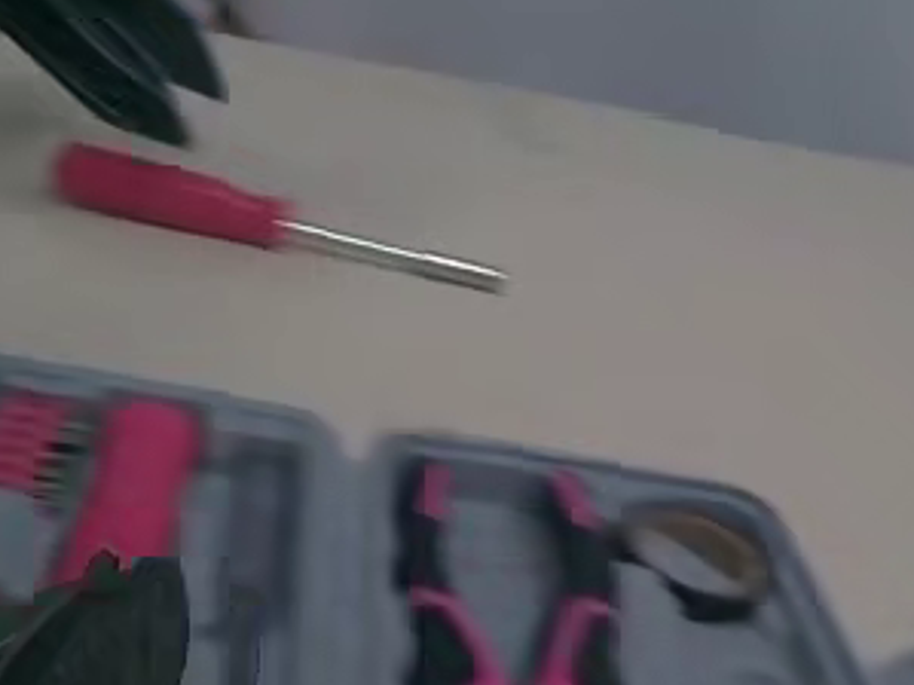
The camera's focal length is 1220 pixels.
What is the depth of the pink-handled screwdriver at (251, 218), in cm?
46.1
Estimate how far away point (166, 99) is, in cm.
46.6
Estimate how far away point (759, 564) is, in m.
0.339
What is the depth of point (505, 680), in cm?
26.7
